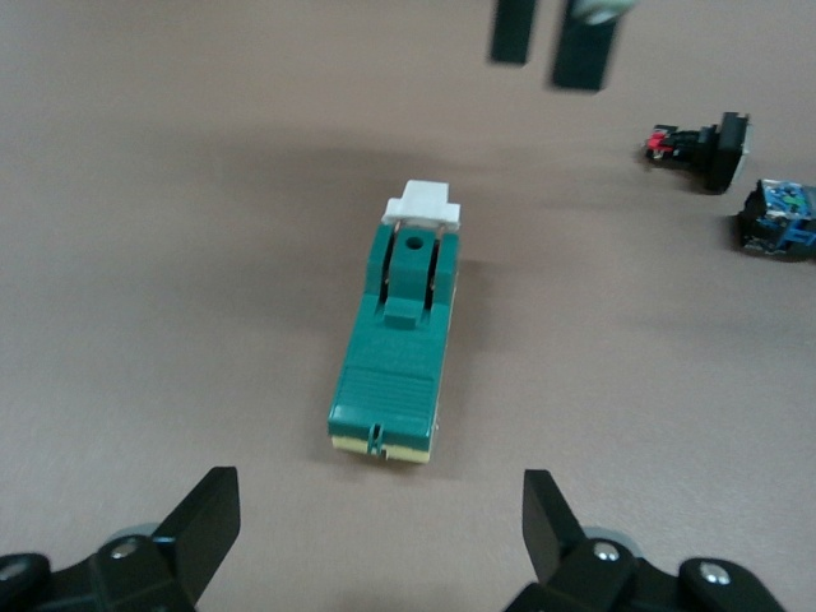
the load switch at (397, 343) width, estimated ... 0.04 meters
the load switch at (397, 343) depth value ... 0.22 meters
